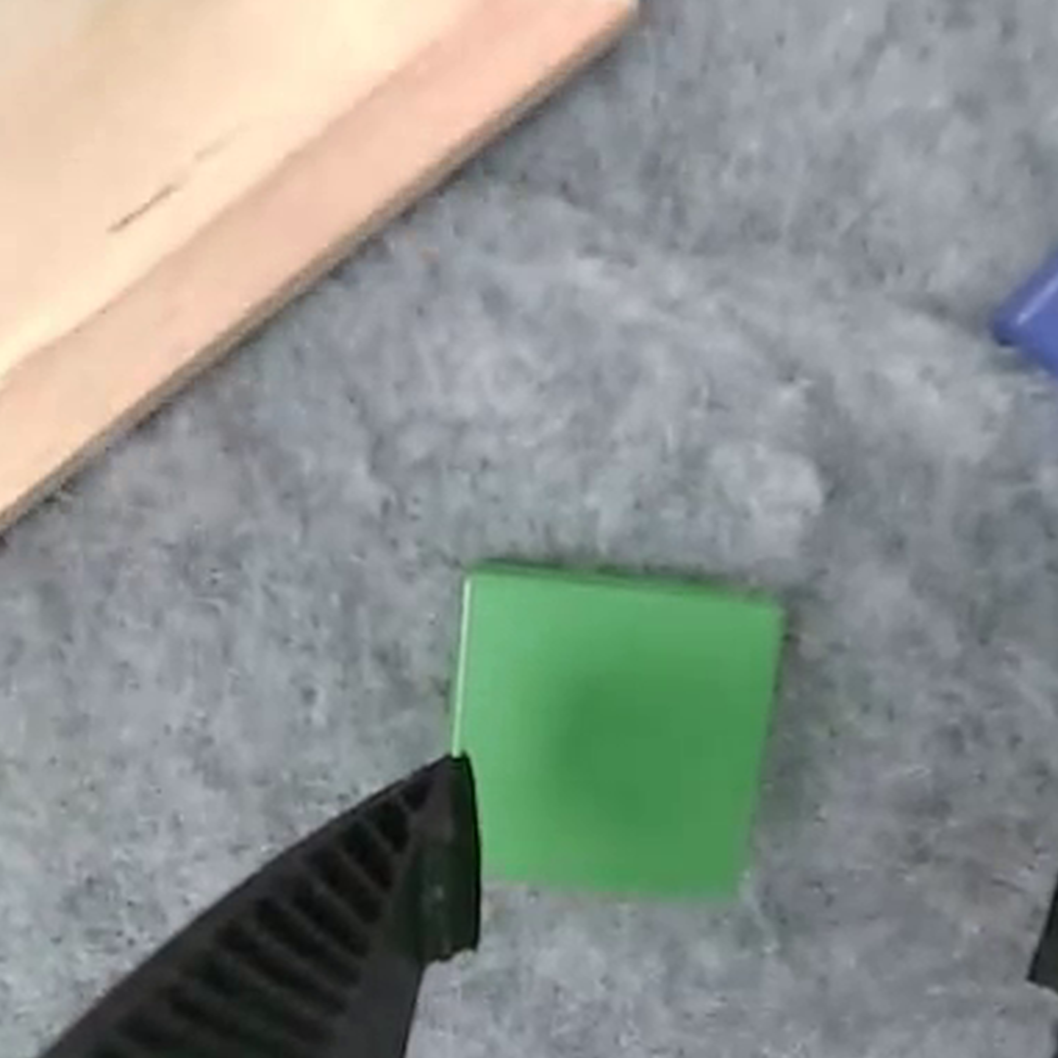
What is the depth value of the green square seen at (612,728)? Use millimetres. Somewhere near 143 millimetres.
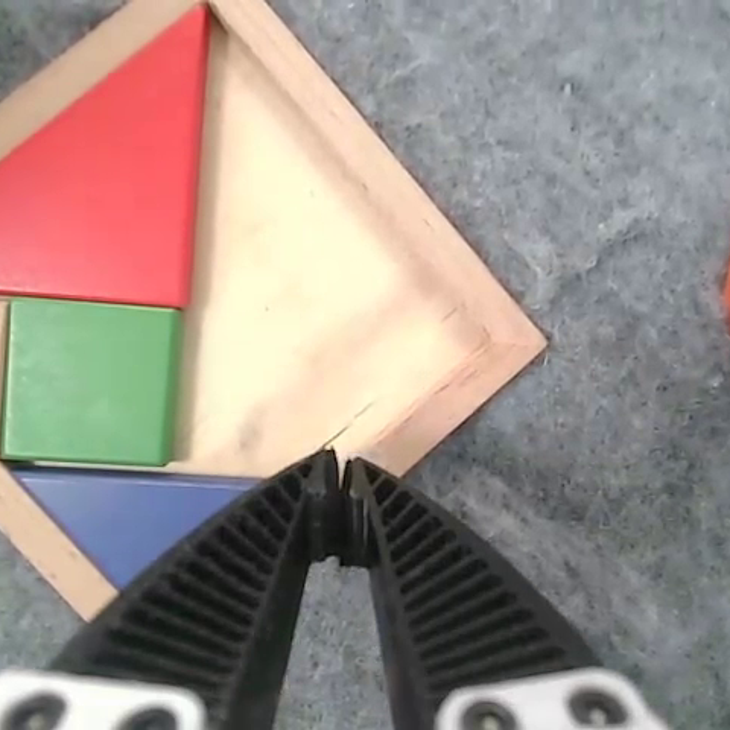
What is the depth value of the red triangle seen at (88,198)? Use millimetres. Somewhere near 158 millimetres.
